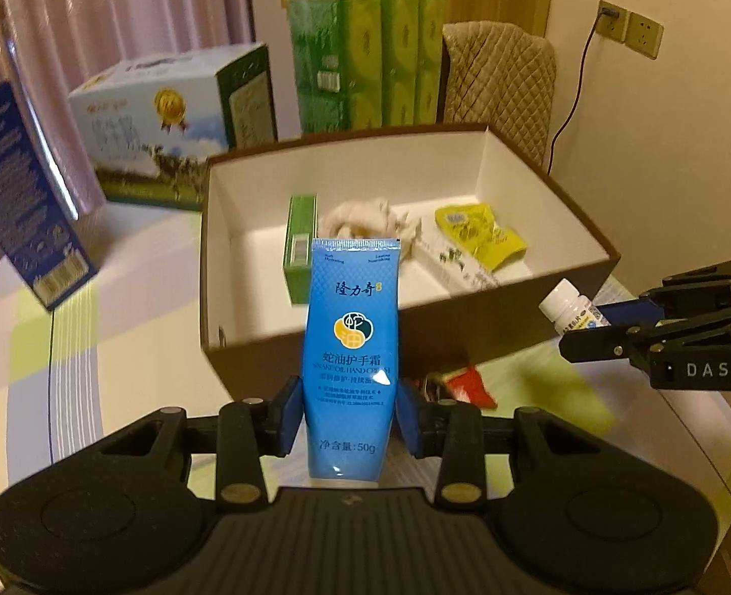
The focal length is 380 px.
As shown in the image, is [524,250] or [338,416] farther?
[524,250]

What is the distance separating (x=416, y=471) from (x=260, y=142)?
421 mm

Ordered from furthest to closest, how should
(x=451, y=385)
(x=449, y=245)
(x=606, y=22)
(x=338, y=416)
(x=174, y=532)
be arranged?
(x=606, y=22) → (x=449, y=245) → (x=451, y=385) → (x=338, y=416) → (x=174, y=532)

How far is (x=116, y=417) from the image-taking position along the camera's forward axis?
296 millimetres

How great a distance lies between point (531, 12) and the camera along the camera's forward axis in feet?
1.975

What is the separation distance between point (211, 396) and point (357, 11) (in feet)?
1.438

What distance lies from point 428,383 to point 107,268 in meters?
0.415

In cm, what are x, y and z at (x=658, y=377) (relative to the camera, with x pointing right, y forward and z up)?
(13.5, 13.4, -3.6)

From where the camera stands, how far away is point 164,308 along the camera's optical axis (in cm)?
37.2

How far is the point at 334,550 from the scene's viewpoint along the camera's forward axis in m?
0.048

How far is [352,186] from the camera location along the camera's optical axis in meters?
0.427

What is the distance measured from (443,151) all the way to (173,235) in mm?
356

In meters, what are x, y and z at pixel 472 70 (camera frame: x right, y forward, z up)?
(0.210, 0.624, 0.442)

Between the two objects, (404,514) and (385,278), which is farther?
(385,278)

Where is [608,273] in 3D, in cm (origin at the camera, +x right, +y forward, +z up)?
(21.1, 28.2, 2.1)

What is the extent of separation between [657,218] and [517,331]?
68.4 centimetres

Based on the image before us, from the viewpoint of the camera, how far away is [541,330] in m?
0.326

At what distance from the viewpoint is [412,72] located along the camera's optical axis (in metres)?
0.481

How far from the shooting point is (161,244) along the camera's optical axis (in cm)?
43.5

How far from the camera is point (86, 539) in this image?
3.9 cm

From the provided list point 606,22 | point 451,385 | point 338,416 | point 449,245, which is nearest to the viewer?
point 338,416

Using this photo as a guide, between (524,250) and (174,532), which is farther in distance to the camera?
(524,250)
